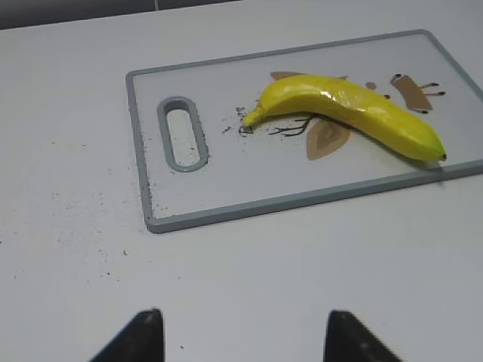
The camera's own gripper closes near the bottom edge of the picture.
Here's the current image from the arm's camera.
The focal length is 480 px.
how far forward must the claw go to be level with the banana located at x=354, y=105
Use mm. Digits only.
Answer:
347
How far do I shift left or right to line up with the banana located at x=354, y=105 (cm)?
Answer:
10.3 right
